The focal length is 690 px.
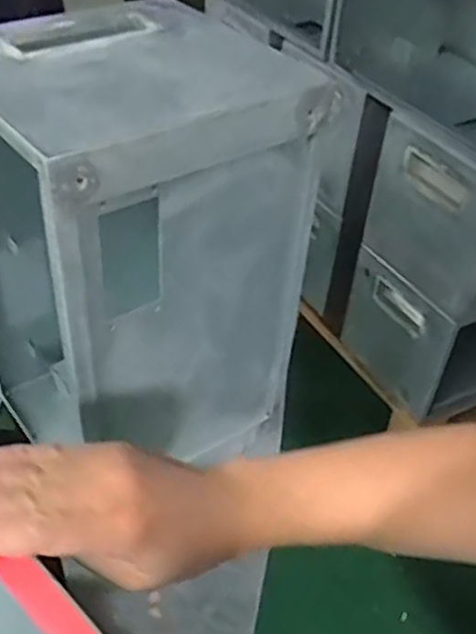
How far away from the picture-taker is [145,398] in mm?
775

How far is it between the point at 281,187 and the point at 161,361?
230 millimetres

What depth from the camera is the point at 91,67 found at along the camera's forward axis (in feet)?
2.27

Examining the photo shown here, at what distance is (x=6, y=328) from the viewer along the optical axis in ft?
3.20

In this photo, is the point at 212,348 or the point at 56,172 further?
the point at 212,348

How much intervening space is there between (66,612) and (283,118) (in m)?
0.52

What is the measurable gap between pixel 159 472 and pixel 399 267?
1.26 m

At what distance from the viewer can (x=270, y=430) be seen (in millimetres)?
1016

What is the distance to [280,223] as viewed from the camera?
0.77m

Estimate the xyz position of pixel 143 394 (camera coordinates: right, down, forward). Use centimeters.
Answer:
(-10.7, 8.8, 77.1)

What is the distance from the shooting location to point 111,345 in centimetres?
71.4

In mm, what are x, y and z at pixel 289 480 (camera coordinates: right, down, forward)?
(26, 83, 346)

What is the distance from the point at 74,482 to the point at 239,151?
420mm

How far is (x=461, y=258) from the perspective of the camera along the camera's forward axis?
1.42 m

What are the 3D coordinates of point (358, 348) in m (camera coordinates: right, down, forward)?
(0.284, 0.076, 1.644)

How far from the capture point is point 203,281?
2.441 feet

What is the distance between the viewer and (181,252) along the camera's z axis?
705 millimetres

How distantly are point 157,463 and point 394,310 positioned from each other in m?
1.24

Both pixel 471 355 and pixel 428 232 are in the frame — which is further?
pixel 471 355

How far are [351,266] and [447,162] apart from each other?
0.36 m

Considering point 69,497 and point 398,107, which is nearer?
point 69,497

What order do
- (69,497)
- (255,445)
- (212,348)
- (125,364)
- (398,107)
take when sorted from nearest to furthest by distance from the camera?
(69,497) < (125,364) < (212,348) < (255,445) < (398,107)

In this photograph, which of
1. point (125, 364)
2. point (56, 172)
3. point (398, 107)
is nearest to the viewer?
point (56, 172)
